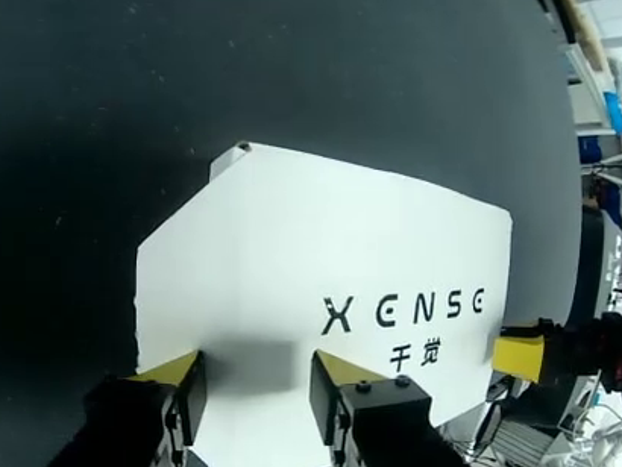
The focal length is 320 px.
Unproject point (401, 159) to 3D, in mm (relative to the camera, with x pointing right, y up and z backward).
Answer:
(58, 46, -194)

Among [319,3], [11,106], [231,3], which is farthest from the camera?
[319,3]

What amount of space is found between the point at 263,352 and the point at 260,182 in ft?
0.203

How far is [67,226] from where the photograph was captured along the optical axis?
0.108m

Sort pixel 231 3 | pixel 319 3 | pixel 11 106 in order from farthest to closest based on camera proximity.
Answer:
pixel 319 3, pixel 231 3, pixel 11 106

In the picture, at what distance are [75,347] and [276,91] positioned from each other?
0.161m

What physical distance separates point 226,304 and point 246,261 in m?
0.017

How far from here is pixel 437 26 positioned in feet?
0.717

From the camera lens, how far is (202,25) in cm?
13.1

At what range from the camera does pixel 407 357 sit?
0.150m

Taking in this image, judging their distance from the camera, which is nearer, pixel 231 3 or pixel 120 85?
pixel 120 85

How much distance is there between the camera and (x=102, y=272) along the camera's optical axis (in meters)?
0.116

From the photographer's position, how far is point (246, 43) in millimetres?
143

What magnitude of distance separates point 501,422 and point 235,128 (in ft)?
6.275

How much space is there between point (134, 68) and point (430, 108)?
0.625 ft

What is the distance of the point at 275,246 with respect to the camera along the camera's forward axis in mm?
113

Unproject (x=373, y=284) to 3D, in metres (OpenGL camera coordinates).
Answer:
(0.028, -0.022, -0.136)

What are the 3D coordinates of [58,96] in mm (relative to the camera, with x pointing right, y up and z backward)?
(-110, 65, -101)

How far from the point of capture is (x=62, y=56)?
99mm

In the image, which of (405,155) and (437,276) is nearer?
(437,276)

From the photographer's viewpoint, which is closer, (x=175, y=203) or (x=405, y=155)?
(x=175, y=203)

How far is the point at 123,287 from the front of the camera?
12.1 cm

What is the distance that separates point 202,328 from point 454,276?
5.42 inches
